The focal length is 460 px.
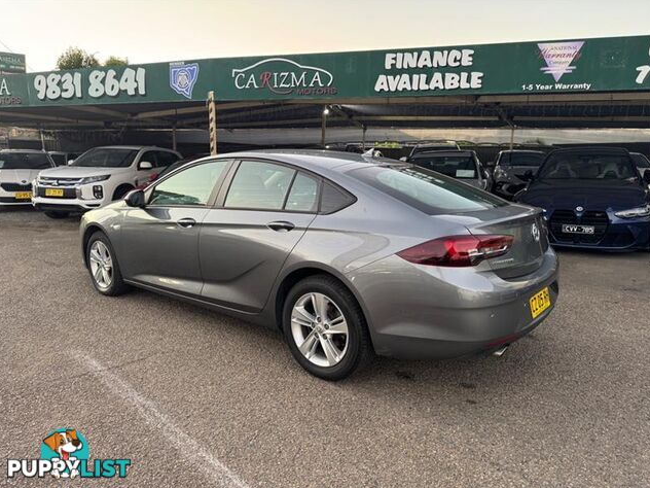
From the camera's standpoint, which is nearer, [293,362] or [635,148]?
[293,362]

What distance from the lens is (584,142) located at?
24.8 m

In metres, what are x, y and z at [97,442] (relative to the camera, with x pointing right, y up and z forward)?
(-1.19, -1.04, 2.40)

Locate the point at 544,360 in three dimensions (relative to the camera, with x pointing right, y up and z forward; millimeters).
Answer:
(1598, -849, 3334)

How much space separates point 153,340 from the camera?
12.0 feet

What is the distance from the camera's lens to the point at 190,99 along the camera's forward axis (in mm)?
12390

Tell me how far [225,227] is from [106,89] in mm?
12023

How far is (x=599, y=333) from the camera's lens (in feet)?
12.6

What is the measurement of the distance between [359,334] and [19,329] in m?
2.98

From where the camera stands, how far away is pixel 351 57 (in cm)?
1052

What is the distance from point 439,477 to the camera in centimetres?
215

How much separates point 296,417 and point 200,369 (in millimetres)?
913

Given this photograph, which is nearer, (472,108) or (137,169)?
(137,169)

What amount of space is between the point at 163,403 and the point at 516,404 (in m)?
2.14

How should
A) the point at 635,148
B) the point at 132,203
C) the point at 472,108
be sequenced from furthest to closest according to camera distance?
the point at 635,148 > the point at 472,108 > the point at 132,203

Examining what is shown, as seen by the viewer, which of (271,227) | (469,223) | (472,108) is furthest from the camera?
(472,108)

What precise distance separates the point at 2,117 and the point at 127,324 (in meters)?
22.1

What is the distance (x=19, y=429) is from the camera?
2.49 metres

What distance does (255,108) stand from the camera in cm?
1787

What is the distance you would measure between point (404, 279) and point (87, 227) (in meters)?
3.79

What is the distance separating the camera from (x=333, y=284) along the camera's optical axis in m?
2.90

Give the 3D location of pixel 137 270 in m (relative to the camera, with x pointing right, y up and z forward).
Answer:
(-1.77, -0.25, 4.32)
